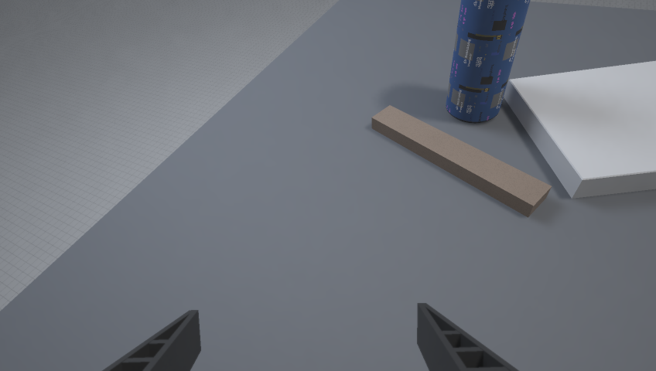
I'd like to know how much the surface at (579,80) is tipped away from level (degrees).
0
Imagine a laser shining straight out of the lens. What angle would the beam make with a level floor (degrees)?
47
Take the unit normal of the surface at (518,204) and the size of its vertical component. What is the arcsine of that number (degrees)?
0
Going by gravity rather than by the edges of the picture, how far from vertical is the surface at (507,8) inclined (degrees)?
0
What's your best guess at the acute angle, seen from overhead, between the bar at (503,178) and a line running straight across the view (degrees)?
48
